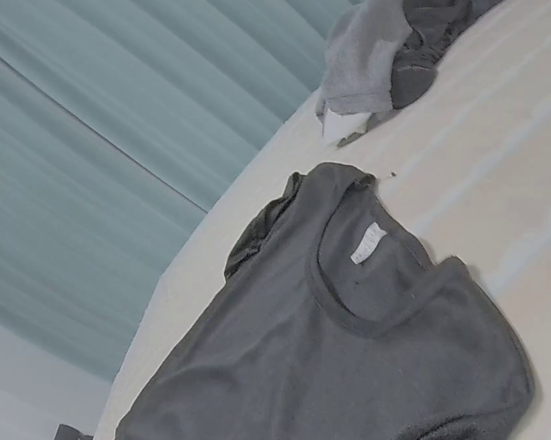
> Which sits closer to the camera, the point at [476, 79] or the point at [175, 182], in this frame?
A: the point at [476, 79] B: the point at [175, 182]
A: the point at [476, 79]
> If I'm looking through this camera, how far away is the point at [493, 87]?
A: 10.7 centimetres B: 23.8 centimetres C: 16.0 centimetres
B: 23.8 centimetres
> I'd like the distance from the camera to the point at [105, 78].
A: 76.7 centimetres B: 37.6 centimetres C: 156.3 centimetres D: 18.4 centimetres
C: 156.3 centimetres
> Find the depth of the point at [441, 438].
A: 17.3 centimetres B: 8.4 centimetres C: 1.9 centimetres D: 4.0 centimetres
B: 8.4 centimetres
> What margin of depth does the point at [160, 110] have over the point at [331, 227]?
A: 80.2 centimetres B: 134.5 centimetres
B: 134.5 centimetres
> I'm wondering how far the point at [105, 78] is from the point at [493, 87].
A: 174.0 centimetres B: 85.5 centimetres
A: 174.0 centimetres
